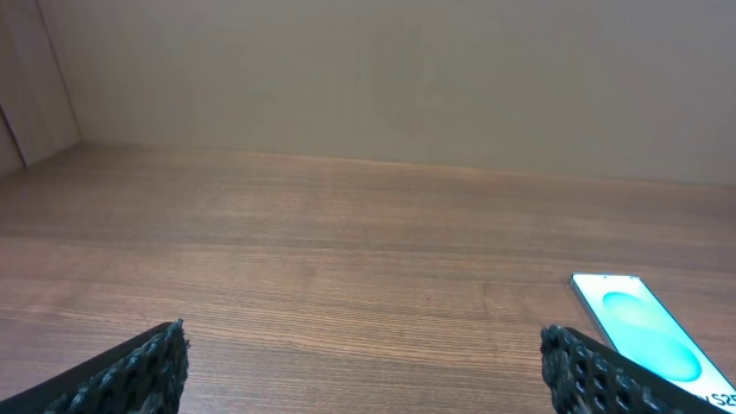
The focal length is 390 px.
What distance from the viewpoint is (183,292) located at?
1.157ft

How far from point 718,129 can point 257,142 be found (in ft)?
2.328

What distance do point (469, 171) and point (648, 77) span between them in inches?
11.00

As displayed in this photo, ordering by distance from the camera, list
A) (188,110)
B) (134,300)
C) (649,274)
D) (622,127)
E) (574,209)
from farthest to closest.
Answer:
1. (188,110)
2. (622,127)
3. (574,209)
4. (649,274)
5. (134,300)

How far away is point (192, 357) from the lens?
0.292m

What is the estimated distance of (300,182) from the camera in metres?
0.556

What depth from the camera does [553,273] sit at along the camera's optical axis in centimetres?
39.5

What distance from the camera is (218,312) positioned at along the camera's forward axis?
0.334 m

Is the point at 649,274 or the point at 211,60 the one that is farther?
the point at 211,60

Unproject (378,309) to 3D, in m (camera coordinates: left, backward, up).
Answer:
(-0.010, -0.343, -0.091)

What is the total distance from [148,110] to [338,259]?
460mm

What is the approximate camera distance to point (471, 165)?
0.627 m

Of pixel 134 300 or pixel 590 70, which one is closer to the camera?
pixel 134 300

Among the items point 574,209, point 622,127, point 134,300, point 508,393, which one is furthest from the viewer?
point 622,127

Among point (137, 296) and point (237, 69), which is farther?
point (237, 69)

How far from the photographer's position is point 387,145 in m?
0.623

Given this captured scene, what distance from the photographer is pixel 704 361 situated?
29.3 cm

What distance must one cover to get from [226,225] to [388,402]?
28.4 centimetres

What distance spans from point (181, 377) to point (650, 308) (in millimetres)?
393

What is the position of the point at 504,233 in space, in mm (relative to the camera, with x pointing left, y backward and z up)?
(-163, -457, -32)

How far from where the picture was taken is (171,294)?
34.9 cm

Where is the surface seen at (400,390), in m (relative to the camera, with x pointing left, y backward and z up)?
(-0.023, -0.274, -0.131)

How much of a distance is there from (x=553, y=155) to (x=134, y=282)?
0.587 m
